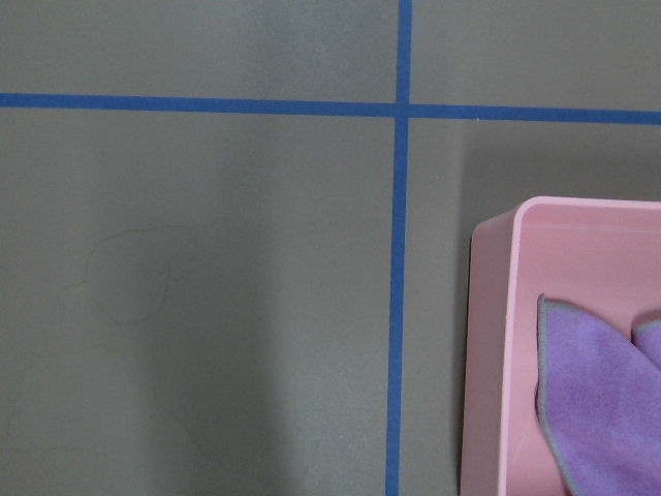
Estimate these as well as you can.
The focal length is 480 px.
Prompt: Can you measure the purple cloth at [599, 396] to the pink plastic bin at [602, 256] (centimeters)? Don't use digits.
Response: Ten centimetres.

